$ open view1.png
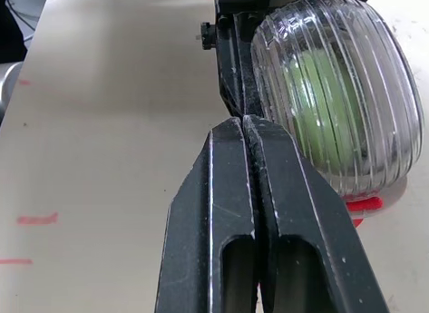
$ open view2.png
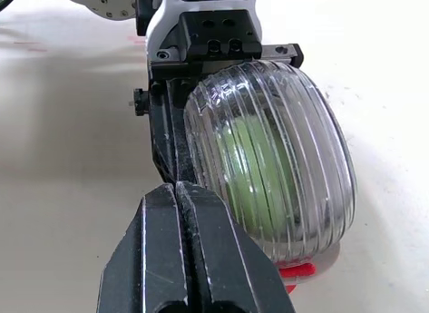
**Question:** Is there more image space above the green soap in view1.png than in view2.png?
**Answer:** no

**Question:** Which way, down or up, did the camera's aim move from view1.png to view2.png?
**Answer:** up

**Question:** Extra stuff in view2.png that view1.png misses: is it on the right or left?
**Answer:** right

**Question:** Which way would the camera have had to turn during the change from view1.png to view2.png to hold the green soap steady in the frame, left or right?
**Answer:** left

